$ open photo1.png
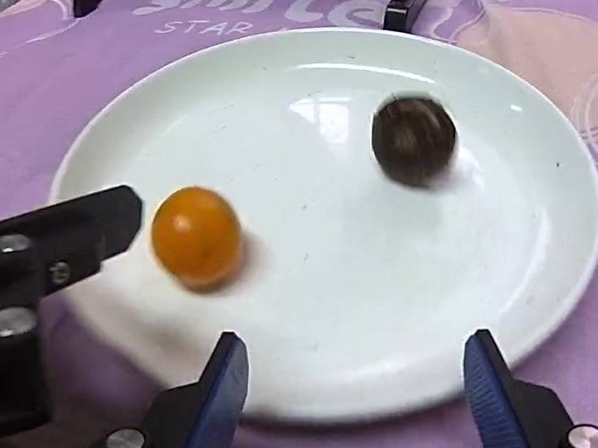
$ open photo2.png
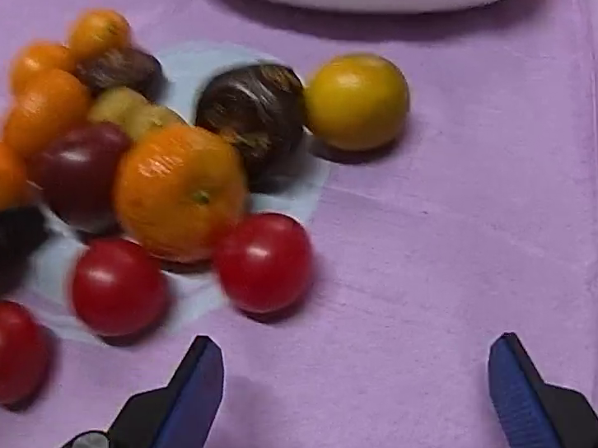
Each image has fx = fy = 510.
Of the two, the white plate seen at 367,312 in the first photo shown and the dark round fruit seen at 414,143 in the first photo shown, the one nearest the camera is the white plate.
